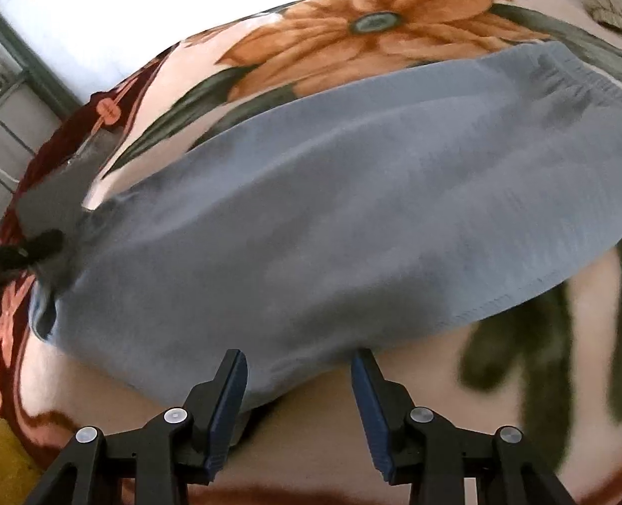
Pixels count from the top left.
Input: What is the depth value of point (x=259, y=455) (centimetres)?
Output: 12.0
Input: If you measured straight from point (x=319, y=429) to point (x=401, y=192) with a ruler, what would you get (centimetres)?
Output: 11.2
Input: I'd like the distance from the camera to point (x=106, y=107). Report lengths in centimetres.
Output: 54.2
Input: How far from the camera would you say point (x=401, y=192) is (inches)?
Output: 5.4
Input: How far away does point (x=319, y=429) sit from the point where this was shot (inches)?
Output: 4.7
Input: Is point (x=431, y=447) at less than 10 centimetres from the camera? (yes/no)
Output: Yes.
